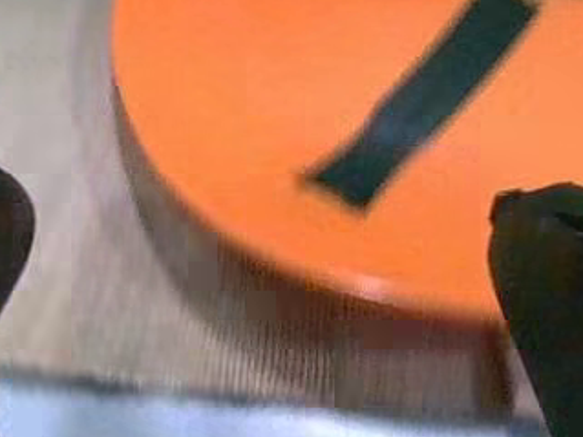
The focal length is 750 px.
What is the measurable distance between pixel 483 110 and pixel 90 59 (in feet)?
0.380

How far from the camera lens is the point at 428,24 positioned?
0.718ft

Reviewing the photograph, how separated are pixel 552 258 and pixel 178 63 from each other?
13.3 centimetres

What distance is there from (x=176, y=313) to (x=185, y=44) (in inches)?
3.00

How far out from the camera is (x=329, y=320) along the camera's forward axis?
6.73 inches

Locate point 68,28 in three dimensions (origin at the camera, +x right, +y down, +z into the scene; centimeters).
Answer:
(-7.3, -6.2, 23.3)

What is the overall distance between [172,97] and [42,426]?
0.084 m

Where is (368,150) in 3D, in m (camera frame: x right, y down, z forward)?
(0.019, -0.017, 0.191)

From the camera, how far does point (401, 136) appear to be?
0.195m

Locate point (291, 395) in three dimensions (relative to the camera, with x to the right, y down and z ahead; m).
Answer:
(-0.001, 0.037, 0.161)

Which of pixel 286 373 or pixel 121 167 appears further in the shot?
pixel 121 167

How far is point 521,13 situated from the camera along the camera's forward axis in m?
0.218

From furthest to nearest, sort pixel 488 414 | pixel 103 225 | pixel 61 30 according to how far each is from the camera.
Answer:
pixel 61 30
pixel 103 225
pixel 488 414

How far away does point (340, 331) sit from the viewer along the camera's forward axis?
16.9 cm

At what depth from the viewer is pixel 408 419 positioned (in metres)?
0.159

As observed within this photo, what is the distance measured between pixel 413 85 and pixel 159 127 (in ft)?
0.234

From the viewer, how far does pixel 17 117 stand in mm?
212

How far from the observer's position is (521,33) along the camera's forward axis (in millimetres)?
214

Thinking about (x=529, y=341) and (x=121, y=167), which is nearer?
(x=529, y=341)

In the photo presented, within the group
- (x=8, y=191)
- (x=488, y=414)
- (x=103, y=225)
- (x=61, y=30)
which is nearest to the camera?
(x=8, y=191)

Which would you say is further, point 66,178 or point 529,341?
point 66,178

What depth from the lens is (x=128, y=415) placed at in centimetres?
16.4
